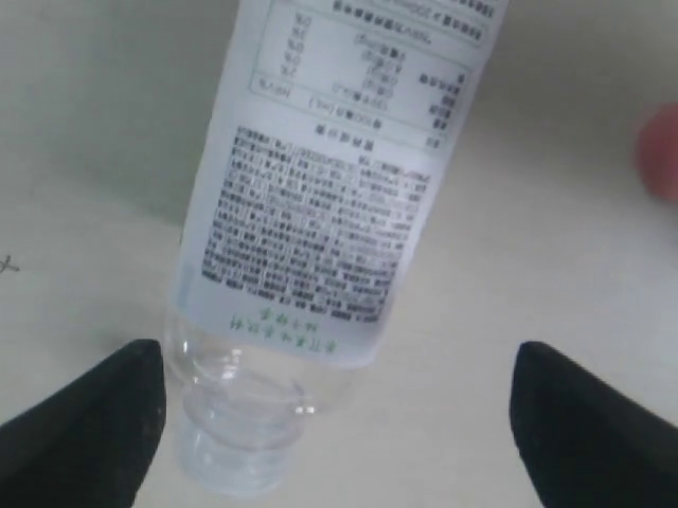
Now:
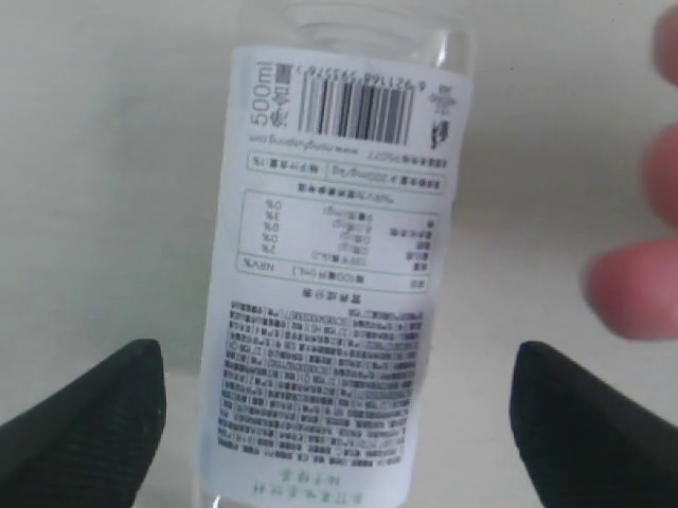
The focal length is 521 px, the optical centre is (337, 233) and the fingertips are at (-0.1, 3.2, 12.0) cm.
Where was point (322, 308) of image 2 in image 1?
[332, 149]
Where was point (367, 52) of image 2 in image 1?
out of view
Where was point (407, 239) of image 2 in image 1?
[435, 90]
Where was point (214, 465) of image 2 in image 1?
[193, 296]
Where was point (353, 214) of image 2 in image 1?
[385, 48]
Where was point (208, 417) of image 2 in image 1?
[193, 249]
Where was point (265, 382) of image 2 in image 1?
[260, 218]
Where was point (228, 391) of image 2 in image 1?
[220, 221]
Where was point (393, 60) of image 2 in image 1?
out of view
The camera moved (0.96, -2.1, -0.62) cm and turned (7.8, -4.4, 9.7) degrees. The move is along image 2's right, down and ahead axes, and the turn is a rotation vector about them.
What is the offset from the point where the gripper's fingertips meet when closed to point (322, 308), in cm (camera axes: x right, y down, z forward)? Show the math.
In image 1: (332, 149)
Lens distortion: small
With the camera's turn undone = (332, 149) rotated by (-7.8, 4.4, -9.7) degrees = (364, 219)
Disparity in y = 219 - 308 = -89 px
Pixels from centre = 219 - 233 = -14 px
Depth = (focal length * move down - pixels from centre * move ahead) / disparity = (521 * (-2.1) - (-14) * (-0.62)) / (-89) = (-1094.1 - 8.68) / (-89) = -1102.78 / (-89) = 12.4 cm
Right of the camera = (x - centre x) * depth / focal length = (322 - 337) * 12.4 / 521 = -0.4 cm
Down from the camera = (y - centre y) * depth / focal length = (308 - 233) * 12.4 / 521 = 1.8 cm
From the fingertips = (right, down, depth) - fingertips = (-0.4, 1.8, 12.4) - (-0.1, 3.2, 12.0) = (-0.3, -1.4, 0.4) cm
Would closing now pinch that exact spot? maybe
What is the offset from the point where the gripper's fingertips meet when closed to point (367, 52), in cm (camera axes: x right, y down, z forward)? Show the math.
In image 1: out of view, so can't triangulate
Depth by eye ≈ 11.8 cm
Right of the camera = (x - centre x) * depth / focal length = (367 - 337) * 11.8 / 521 = 0.7 cm
Down from the camera = (y - centre y) * depth / focal length = (52 - 233) * 11.8 / 521 = -4.1 cm
From the fingertips = (right, down, depth) - fingertips = (0.7, -4.1, 11.8) - (-0.1, 3.2, 12.0) = (0.8, -7.3, -0.2) cm
Would closing now pinch that exact spot? no
